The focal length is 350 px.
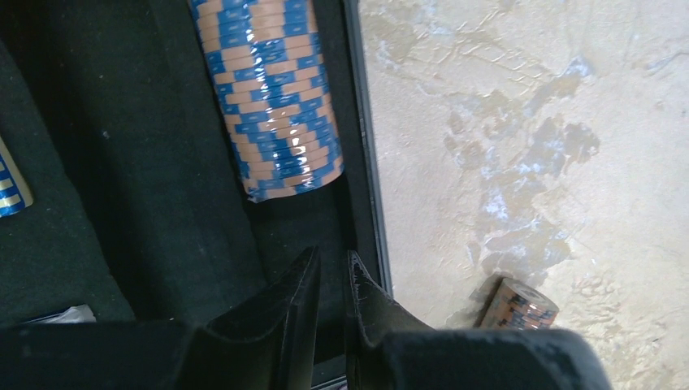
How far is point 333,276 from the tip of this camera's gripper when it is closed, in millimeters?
23

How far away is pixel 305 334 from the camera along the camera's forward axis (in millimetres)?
93

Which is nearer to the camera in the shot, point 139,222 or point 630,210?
point 139,222

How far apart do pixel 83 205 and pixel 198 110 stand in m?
0.052

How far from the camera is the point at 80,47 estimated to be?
12.2cm

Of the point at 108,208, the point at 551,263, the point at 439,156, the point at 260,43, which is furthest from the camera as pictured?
the point at 551,263

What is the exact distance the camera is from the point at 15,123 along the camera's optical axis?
0.106 meters

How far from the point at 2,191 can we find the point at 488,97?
224 mm

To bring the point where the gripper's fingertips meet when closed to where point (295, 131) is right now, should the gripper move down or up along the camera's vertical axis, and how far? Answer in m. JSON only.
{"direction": "up", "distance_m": 0.046}

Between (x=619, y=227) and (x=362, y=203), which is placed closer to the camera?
(x=362, y=203)

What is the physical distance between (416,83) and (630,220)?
228 mm

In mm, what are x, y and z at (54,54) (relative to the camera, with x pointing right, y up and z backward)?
(-101, 48, -118)

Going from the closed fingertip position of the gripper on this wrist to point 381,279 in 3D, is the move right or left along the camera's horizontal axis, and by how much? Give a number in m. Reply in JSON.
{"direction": "right", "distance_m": 0.023}

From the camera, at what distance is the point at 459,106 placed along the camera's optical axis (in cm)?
20.7

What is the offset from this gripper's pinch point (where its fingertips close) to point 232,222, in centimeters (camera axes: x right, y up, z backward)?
(-3.8, 1.5, 1.3)

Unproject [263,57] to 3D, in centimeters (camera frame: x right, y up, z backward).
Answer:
(-2.6, 4.2, -10.6)

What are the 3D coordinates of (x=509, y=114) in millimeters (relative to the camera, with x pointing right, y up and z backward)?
(101, 52, -219)

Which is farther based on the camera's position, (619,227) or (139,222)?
(619,227)

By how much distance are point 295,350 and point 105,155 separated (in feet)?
0.363

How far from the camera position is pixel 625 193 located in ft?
0.892

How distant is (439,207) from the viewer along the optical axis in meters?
0.226

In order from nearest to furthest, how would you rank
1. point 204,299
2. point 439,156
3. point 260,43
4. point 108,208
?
point 260,43
point 108,208
point 204,299
point 439,156

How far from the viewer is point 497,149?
225mm

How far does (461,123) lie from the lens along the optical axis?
212 millimetres

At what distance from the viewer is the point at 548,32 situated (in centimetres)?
20.8

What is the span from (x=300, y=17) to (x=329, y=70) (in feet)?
0.080

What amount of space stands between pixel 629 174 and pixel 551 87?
0.364 ft
